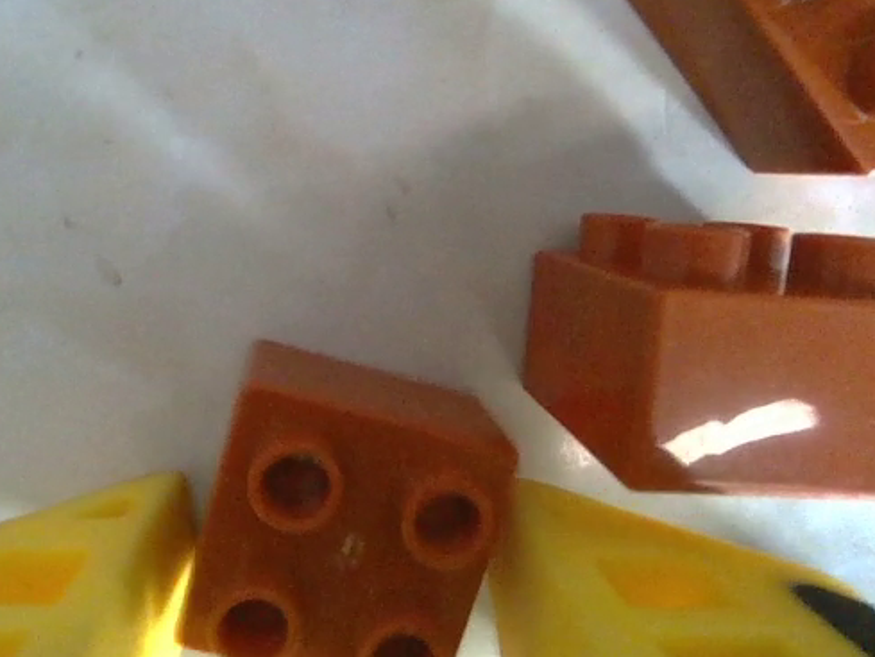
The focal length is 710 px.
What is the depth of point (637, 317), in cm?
6.7
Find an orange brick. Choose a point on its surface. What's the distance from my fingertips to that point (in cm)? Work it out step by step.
Where the fingertips would meet: at (339, 511), depth ≈ 9.4 cm
Orange brick: at (358, 503), depth ≈ 7.3 cm
Ahead = object depth − fingertip depth = 7.3 − 9.4 = -2.1 cm
Right of the fingertips ≈ 0.2 cm
Down from the fingertips ≈ -0.8 cm
Distance = √(ahead² + right² + down²) = √((-2.1)² + 0.2² + (-0.8)²) = 2.3 cm
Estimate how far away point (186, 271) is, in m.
0.091
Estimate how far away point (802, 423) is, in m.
0.065
